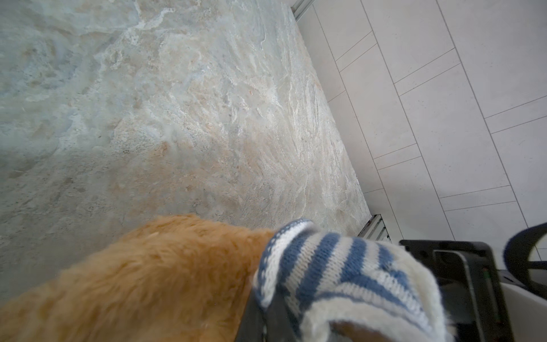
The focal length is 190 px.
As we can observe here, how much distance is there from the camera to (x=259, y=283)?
0.08 meters

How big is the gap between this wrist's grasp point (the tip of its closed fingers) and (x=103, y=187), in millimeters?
218

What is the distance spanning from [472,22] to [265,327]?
2.352ft

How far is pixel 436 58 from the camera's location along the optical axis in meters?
0.49

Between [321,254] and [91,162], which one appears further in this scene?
[91,162]

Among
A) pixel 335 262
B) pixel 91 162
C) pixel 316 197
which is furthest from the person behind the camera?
pixel 316 197

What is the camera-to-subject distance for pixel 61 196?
0.19 metres

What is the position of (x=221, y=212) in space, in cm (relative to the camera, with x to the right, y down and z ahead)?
(-6.6, 4.4, 29.5)

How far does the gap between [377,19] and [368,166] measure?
15.91 inches

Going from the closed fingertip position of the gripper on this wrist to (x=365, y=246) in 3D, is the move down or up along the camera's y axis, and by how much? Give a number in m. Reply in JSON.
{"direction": "up", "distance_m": 0.025}

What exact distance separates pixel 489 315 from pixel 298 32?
0.75 meters

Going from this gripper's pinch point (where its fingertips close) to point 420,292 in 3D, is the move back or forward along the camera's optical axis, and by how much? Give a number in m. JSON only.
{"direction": "back", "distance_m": 0.024}

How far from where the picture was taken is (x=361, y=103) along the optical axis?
2.053 feet

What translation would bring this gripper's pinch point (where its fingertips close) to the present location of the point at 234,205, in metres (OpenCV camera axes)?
(-0.048, -0.015, 0.218)

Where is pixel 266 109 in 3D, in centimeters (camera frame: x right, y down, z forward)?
(0.5, -15.0, 42.6)

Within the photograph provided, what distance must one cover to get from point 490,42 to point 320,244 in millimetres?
671

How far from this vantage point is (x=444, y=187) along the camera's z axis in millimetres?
545

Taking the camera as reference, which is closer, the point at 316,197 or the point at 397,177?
the point at 316,197

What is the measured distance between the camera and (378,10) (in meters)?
0.54

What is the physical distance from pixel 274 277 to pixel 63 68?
0.31 m

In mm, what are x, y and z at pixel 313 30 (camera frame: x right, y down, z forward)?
(171, -491, 664)

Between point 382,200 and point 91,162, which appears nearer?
point 91,162

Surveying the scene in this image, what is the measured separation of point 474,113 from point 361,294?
2.155ft

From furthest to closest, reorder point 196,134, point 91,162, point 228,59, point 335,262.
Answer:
1. point 228,59
2. point 196,134
3. point 91,162
4. point 335,262

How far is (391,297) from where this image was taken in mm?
68

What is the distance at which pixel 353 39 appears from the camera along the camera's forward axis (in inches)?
23.38

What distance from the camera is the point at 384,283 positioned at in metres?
0.07
